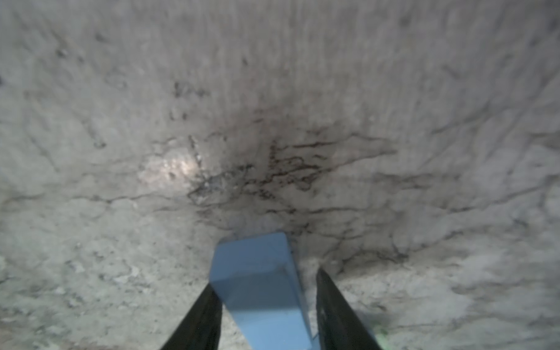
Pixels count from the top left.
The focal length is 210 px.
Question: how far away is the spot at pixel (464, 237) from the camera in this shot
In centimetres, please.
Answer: 8.9

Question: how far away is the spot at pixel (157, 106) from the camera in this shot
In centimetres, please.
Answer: 5.5

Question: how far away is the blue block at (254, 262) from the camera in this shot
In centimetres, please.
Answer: 7.5

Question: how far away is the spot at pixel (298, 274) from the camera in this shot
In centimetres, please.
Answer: 9.6

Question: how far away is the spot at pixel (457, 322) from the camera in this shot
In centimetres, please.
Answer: 12.6

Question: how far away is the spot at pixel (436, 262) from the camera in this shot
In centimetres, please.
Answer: 9.6

